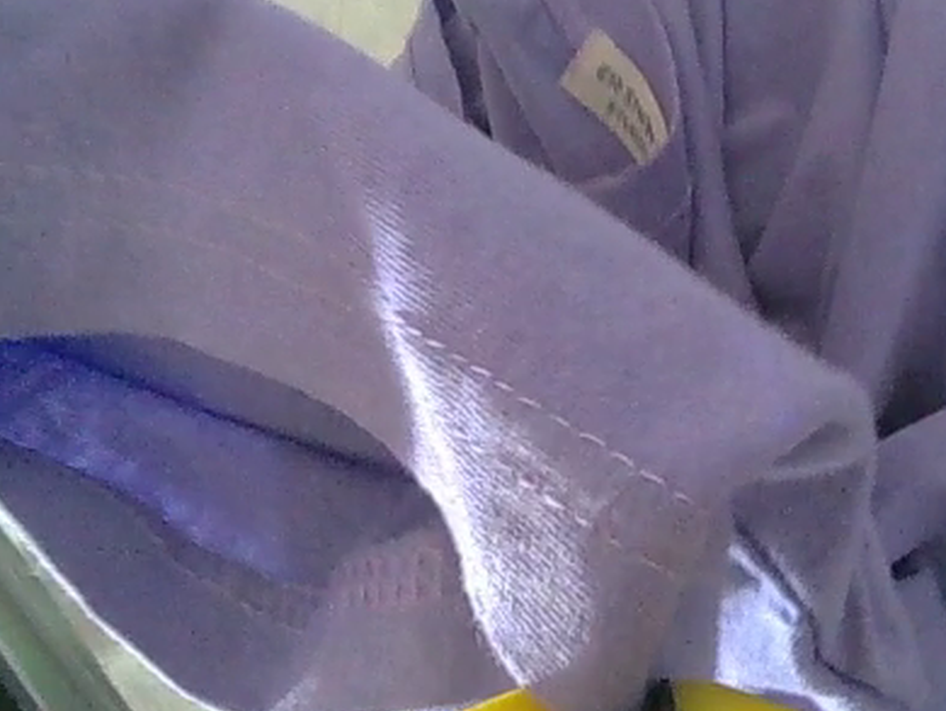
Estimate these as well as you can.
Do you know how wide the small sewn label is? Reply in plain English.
Something like 1.5 centimetres.
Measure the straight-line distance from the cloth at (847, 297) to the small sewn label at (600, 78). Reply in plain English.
Around 8.2 centimetres.
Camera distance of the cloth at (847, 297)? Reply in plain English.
18.4 centimetres.
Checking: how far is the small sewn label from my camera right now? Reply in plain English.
It's about 22.3 centimetres away.
